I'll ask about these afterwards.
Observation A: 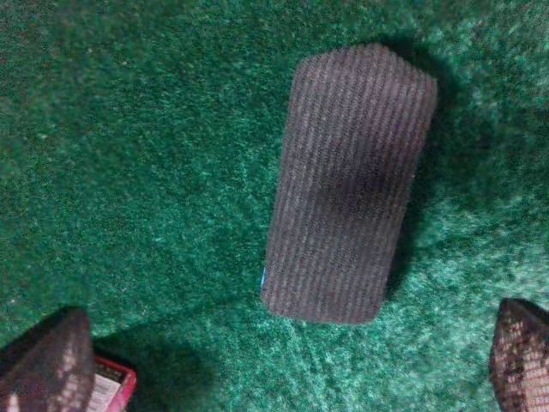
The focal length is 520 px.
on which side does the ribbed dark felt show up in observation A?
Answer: right
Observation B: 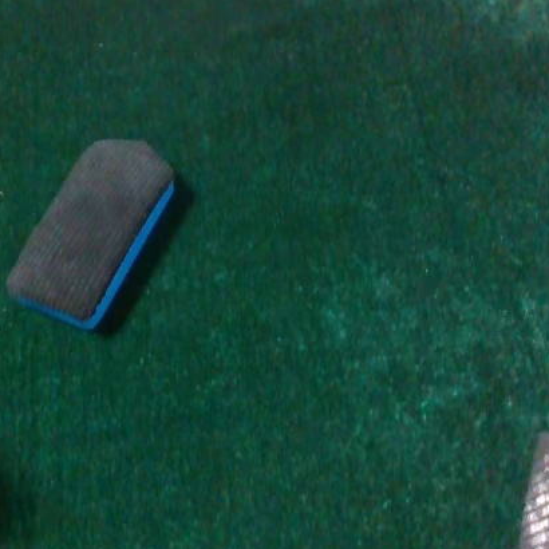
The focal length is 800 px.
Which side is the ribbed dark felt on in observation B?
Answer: left
